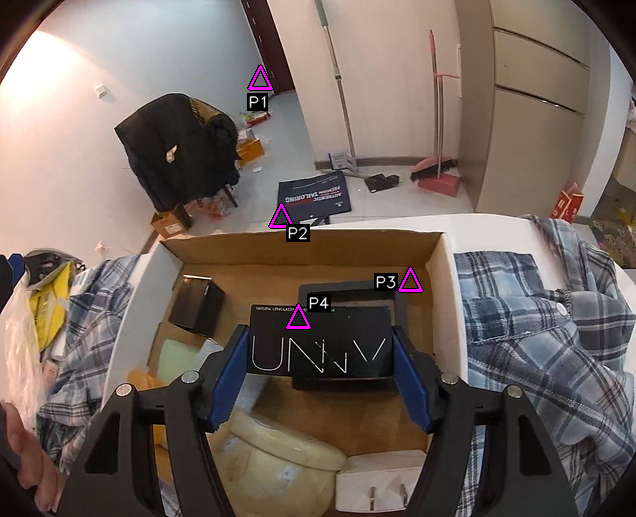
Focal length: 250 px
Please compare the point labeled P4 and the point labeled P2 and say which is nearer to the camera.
The point labeled P4 is closer to the camera.
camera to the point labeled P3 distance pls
The point labeled P3 sits about 6 in away.
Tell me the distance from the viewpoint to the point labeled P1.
Depth: 112 in.
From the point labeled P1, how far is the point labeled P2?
Estimated: 120 in.
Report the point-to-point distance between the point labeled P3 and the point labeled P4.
approx 4 in
